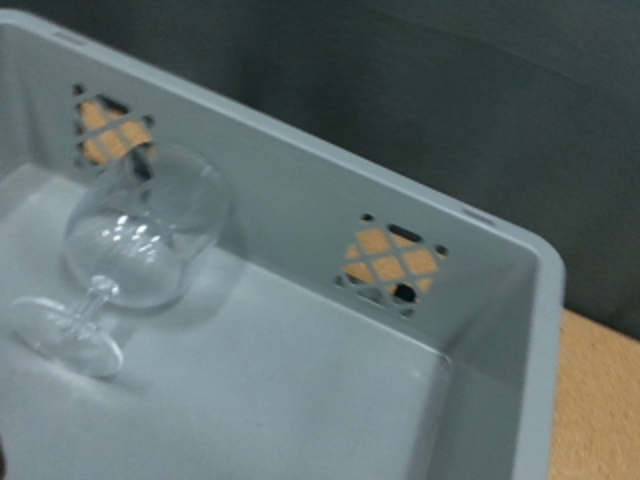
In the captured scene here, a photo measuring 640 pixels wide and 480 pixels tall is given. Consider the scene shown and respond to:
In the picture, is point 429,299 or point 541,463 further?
point 429,299

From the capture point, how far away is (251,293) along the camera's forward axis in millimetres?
438

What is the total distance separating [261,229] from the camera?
1.426 ft

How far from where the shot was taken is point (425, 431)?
401mm

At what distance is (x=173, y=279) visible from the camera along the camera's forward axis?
38.3 cm

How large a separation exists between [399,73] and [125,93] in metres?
0.214

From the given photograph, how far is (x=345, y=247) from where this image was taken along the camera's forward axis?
41.8cm

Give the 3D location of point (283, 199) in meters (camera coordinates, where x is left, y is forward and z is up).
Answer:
(0.032, 0.412, 0.027)

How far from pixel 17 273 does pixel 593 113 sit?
0.425m

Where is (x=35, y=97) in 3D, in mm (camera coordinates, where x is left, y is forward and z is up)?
(205, 428, 99)

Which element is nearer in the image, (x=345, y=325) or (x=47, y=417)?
(x=47, y=417)

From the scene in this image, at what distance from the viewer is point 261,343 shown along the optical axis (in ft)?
1.351

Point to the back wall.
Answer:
[301,221]

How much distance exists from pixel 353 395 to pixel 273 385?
54 mm

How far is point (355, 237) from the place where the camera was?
0.410 meters

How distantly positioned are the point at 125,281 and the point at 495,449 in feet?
0.743

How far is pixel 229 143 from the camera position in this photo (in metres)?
0.399

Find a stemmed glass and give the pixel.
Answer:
[125,251]

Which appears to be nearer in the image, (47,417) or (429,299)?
(47,417)
